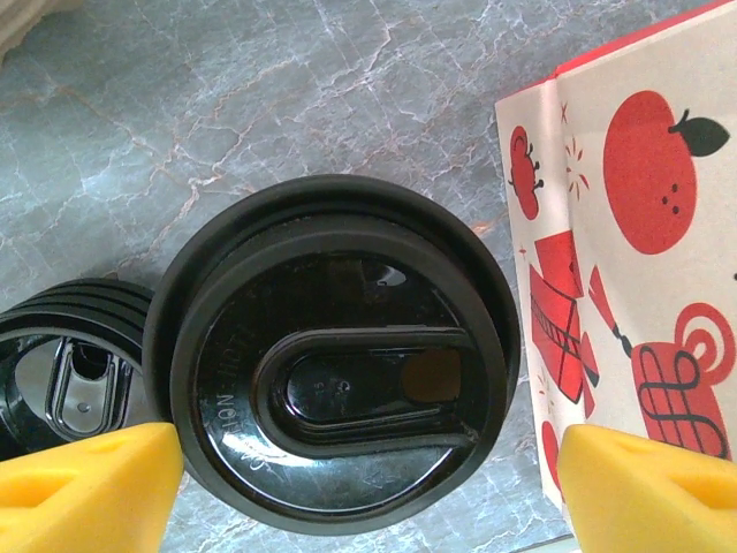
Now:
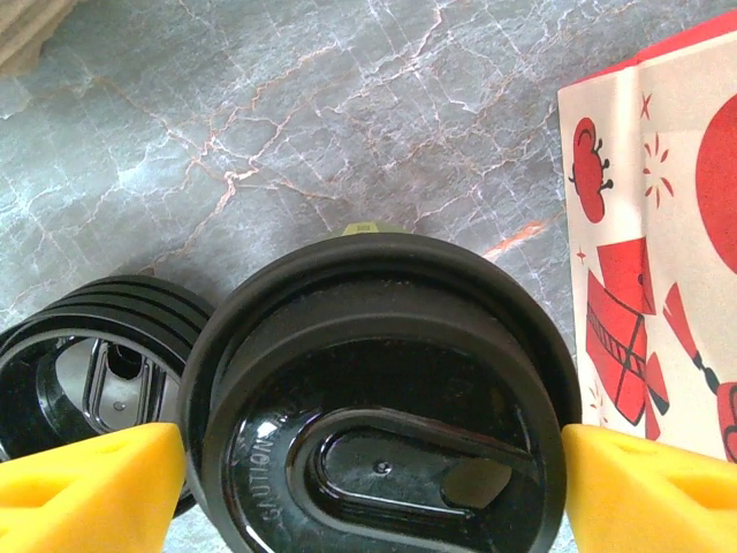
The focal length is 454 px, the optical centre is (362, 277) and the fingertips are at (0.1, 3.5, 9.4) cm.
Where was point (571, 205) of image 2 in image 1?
[512, 205]
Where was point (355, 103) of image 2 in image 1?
[313, 113]
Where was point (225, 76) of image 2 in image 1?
[188, 87]
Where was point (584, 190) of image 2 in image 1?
[521, 191]
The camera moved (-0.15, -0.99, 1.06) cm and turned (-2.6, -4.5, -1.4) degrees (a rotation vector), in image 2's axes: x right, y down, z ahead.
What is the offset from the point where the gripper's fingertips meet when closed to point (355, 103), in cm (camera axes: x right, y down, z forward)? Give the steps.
Same point in image 1: (313, 113)
Lens distortion: small
With the camera's turn undone = (313, 113) rotated by (2.6, 4.5, 1.4) degrees = (353, 89)
Parallax in y = 89 − 103 = -14 px
Pixels from centre = 89 − 277 = -188 px
Depth = (focal length × move down − pixels from centre × move ahead) ÷ parallax = (454 × (-0.99) − (-188) × 1.06) ÷ (-14) = (-449.46 − (-199.28)) ÷ (-14) = -250.18 ÷ (-14) = 17.9 cm
Right of the camera = (x − centre x) × depth ÷ focal length = (355 − 362) × 17.9 ÷ 454 = -0.3 cm
Down from the camera = (y − centre y) × depth ÷ focal length = (103 − 277) × 17.9 ÷ 454 = -6.9 cm
From the fingertips = (right, down, depth) − fingertips = (-0.3, -6.9, 17.9) − (0.1, 3.5, 9.4) = (-0.4, -10.4, 8.5) cm
Would closing now pinch that exact spot? no
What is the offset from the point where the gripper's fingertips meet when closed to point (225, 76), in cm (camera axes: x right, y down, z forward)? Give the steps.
Same point in image 1: (188, 87)
Lens distortion: small
With the camera's turn undone = (188, 87) rotated by (2.6, 4.5, 1.4) degrees = (230, 64)
Parallax in y = 64 − 76 = -12 px
Pixels from centre = 64 − 277 = -213 px
Depth = (focal length × move down − pixels from centre × move ahead) ÷ parallax = (454 × (-0.99) − (-213) × 1.06) ÷ (-12) = (-449.46 − (-225.78)) ÷ (-12) = -223.68 ÷ (-12) = 18.6 cm
Right of the camera = (x − centre x) × depth ÷ focal length = (225 − 362) × 18.6 ÷ 454 = -5.6 cm
Down from the camera = (y − centre y) × depth ÷ focal length = (76 − 277) × 18.6 ÷ 454 = -8.2 cm
From the fingertips = (right, down, depth) − fingertips = (-5.6, -8.2, 18.6) − (0.1, 3.5, 9.4) = (-5.7, -11.7, 9.2) cm
Would closing now pinch that exact spot? no
